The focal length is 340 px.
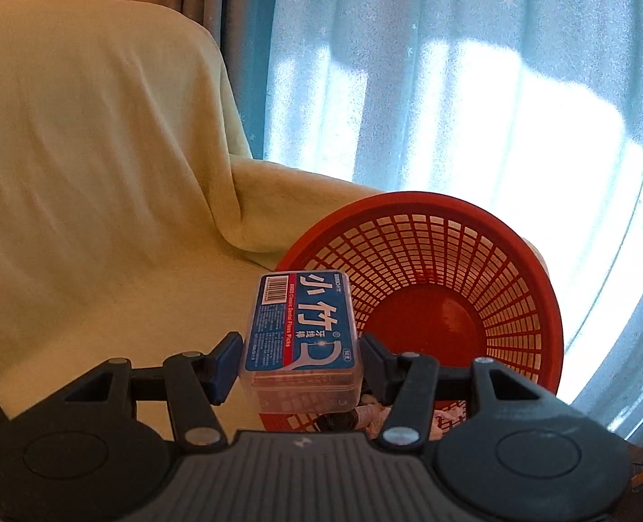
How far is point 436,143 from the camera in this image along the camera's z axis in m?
0.571

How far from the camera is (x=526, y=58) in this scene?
42.5cm

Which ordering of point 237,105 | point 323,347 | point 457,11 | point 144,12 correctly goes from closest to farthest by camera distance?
point 323,347 < point 144,12 < point 457,11 < point 237,105

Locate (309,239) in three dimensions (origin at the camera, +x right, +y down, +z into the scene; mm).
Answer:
(-9, -17, 257)

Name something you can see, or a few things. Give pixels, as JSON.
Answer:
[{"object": "clear floss-pick box", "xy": [302, 326]}, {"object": "tilted red mesh basket", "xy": [469, 250]}]

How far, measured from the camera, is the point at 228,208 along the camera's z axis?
1.814 feet

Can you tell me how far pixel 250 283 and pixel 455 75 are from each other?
0.505 m

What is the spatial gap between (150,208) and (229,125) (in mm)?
213

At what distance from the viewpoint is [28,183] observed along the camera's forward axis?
0.833 ft

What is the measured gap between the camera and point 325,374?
11.9cm

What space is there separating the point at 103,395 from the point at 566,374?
0.882 metres

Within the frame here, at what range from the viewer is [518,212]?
0.552 meters

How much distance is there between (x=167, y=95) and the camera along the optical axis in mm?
400

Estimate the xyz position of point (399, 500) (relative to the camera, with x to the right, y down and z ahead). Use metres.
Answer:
(0.013, 0.039, 0.044)

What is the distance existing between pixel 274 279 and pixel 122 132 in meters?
0.345

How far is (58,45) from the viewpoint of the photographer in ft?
0.754

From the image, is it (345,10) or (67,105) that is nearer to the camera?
(67,105)

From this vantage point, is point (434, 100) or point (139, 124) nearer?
point (139, 124)
